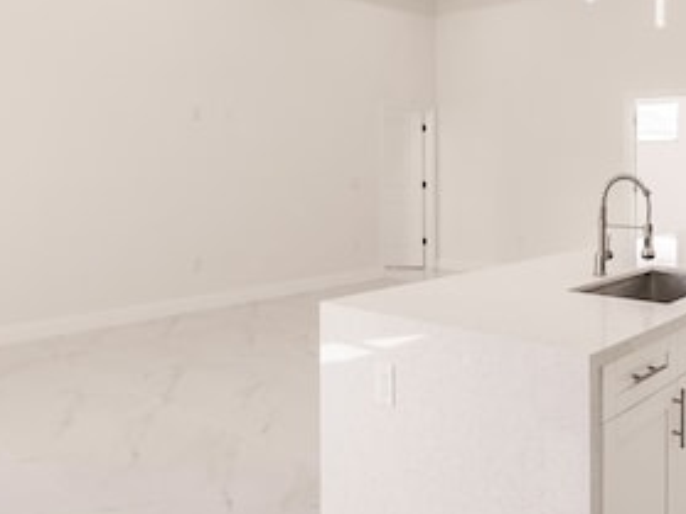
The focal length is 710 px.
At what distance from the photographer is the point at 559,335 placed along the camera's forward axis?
1.78 metres

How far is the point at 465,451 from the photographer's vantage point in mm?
1932

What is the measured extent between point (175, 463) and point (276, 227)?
3.90m

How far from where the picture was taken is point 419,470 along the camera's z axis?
208 cm

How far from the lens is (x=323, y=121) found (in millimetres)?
7441

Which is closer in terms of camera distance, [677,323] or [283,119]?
[677,323]

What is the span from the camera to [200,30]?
6548mm

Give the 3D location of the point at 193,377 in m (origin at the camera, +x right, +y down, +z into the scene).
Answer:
(-0.84, 0.69, 4.81)

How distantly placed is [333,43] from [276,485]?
17.1 ft

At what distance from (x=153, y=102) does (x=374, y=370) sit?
484cm

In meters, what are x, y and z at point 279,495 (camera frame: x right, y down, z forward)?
(-0.21, 0.93, 3.14)

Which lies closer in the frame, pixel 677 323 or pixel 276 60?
pixel 677 323

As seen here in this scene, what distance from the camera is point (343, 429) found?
2.31 meters

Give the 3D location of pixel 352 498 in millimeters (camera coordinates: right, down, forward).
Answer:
(56, 709, 2315)

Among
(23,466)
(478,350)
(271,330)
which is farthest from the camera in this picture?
(271,330)

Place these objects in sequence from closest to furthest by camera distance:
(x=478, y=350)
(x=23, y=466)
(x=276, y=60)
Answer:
(x=478, y=350) < (x=23, y=466) < (x=276, y=60)

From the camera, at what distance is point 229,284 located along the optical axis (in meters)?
7.03

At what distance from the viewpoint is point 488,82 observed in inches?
304

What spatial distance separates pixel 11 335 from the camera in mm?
5961

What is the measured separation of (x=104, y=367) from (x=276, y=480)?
227cm

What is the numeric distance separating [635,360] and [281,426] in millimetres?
2407

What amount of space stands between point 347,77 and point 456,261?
2.47m
